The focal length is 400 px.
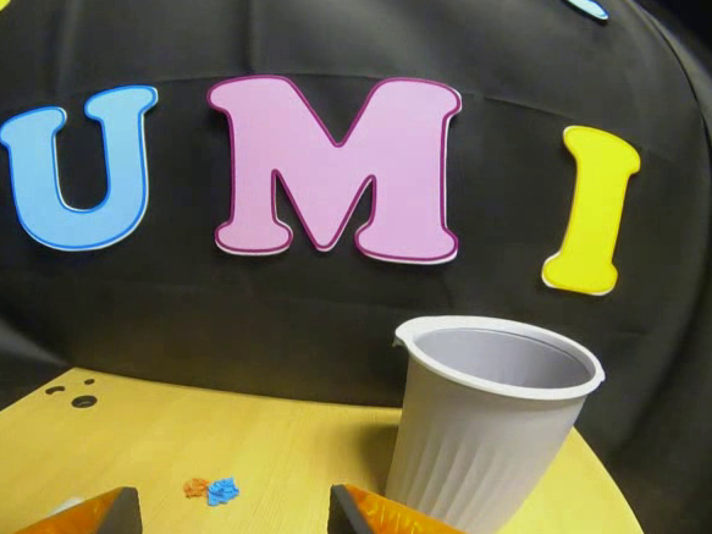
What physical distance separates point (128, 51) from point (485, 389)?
723mm

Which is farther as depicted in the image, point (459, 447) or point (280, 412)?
point (280, 412)

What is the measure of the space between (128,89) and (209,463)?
26.88 inches

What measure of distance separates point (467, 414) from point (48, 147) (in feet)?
2.502

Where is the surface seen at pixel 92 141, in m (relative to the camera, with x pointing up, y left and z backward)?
(0.264, 0.414, -0.516)

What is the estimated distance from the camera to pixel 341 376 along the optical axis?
0.662 m

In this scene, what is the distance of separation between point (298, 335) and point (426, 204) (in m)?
0.318

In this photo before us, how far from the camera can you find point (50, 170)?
0.514 metres

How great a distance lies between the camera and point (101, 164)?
52.9 centimetres

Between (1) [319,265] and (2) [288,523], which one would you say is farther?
(1) [319,265]

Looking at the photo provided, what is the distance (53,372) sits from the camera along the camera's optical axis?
25.04 inches

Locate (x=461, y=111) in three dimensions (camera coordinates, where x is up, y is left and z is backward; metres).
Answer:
(0.272, -0.180, -0.553)

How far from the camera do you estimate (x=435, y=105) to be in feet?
1.784

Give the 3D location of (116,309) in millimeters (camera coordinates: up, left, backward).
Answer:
(-81, 432, -610)

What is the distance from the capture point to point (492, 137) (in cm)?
56.5

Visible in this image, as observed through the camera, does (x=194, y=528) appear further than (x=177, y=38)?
No

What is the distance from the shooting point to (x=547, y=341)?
44.2 centimetres

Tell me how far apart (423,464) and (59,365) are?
783mm

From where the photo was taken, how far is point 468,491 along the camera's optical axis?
0.324 meters

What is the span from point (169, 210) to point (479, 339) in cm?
50.7

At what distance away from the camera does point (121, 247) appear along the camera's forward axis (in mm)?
577
